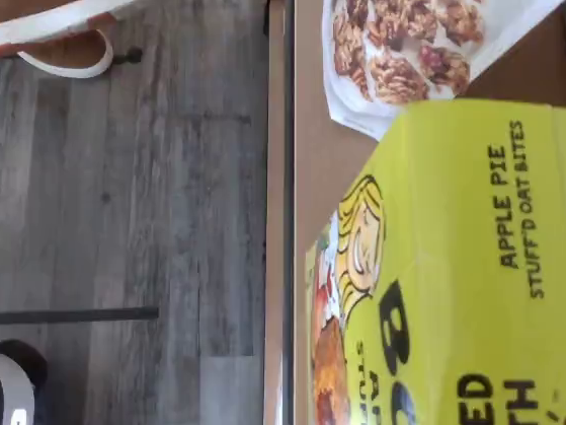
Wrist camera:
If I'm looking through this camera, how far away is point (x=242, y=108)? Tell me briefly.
Estimated at 1.124 m.
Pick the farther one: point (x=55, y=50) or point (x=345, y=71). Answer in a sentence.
Point (x=55, y=50) is further away.
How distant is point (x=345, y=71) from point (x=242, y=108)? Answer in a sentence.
I get 0.859 m.
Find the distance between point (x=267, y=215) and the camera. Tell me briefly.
About 0.988 m.
